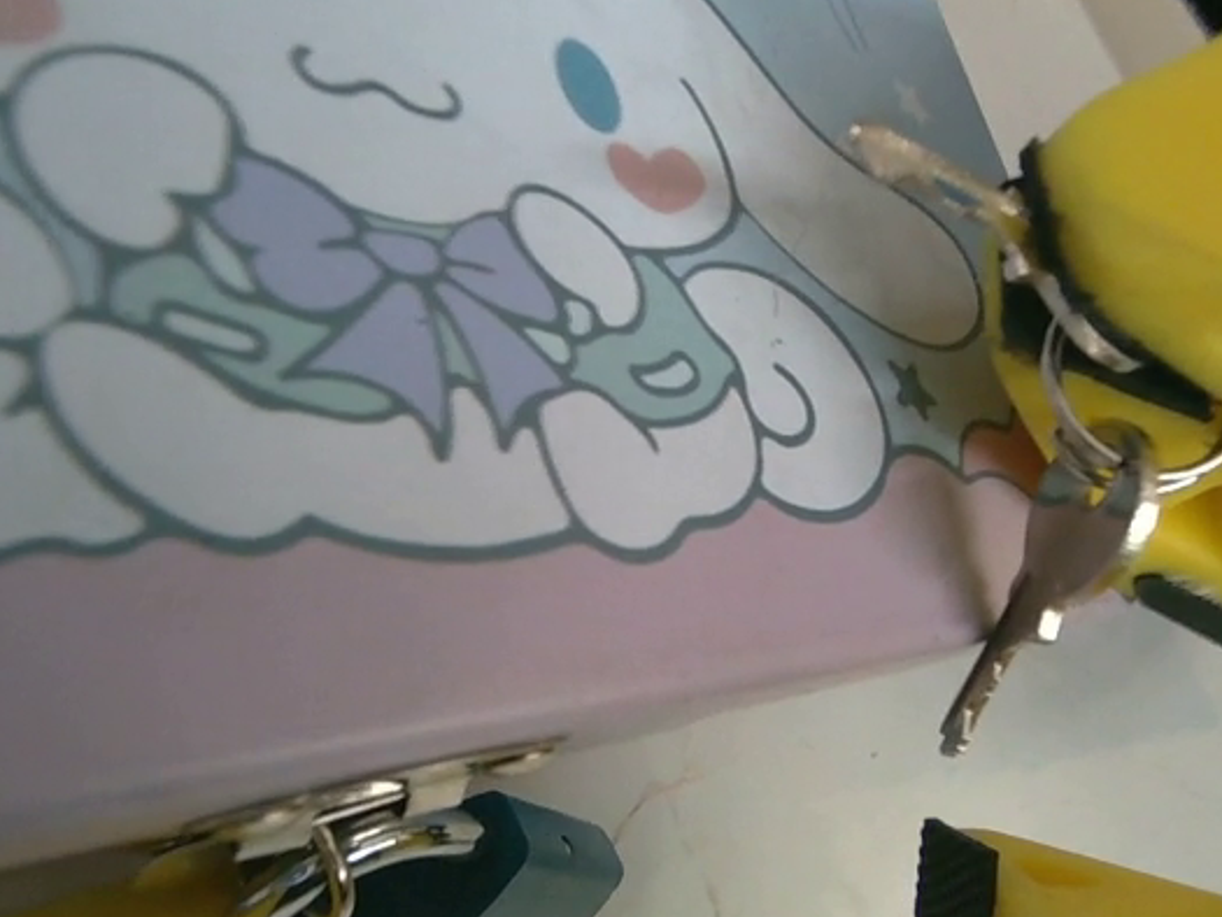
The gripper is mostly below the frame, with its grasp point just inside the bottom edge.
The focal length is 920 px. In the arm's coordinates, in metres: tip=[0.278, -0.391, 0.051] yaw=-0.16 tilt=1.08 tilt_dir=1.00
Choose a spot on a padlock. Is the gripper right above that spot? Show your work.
Padlock: pixel (459, 892)
Spot straight below the gripper: (576, 886)
Error right in the image ≈ -0.016 m
Error up in the image ≈ -0.003 m
Image right, in the arm's axes = (cos(yaw), sin(yaw)) = (cos(-0.16), sin(-0.16)) = (0.987, -0.159)
Image up, in the arm's axes = (-sin(yaw), cos(yaw)) = (0.159, 0.987)
Move = error right * image right + error up * image up = -0.016 * (0.987, -0.159) + (-0.003) * (0.159, 0.987) = (-0.016, 0.000) m
Goal = tip + move = (0.278, -0.391) + (-0.016, 0.000) = (0.262, -0.391) m
Length of the move = sqrt((-0.016)^2 + 0.000^2) = 0.016 m
Lined up (within 0.02 m)? 0.016 < 0.02, so yes
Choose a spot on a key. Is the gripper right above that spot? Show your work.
Key: pixel (918, 166)
Spot straight below the gripper: (576, 886)
Error right in the image ≈ -0.016 m (measured parallel to the ground, though from here the point appears right of the landing spot)
Error up in the image ≈ 0.040 m
Image right, in the arm's axes = (cos(yaw), sin(yaw)) = (cos(-0.16), sin(-0.16)) = (0.987, -0.159)
Image up, in the arm's axes = (-sin(yaw), cos(yaw)) = (0.159, 0.987)
Move = error right * image right + error up * image up = -0.016 * (0.987, -0.159) + 0.040 * (0.159, 0.987) = (-0.009, 0.042) m
Goal = tip + move = (0.278, -0.391) + (-0.009, 0.042) = (0.269, -0.349) m
Length of the move = sqrt((-0.009)^2 + 0.042^2) = 0.043 m
Lined up (within 0.02 m)? 0.043 >= 0.02, so no
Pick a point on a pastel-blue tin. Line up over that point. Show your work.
Pastel-blue tin: pixel (401, 329)
Spot straight below the gripper: (576, 886)
Error right in the image ≈ -0.046 m
Error up in the image ≈ 0.020 m
Image right, in the arm's axes = (cos(yaw), sin(yaw)) = (cos(-0.16), sin(-0.16)) = (0.987, -0.159)
Image up, in the arm's axes = (-sin(yaw), cos(yaw)) = (0.159, 0.987)
Move = error right * image right + error up * image up = -0.046 * (0.987, -0.159) + 0.020 * (0.159, 0.987) = (-0.042, 0.027) m
Goal = tip + move = (0.278, -0.391) + (-0.042, 0.027) = (0.236, -0.364) m
Length of the move = sqrt((-0.042)^2 + 0.027^2) = 0.050 m
Lined up before moving (within 0.02 m)? 0.050 >= 0.02, so no
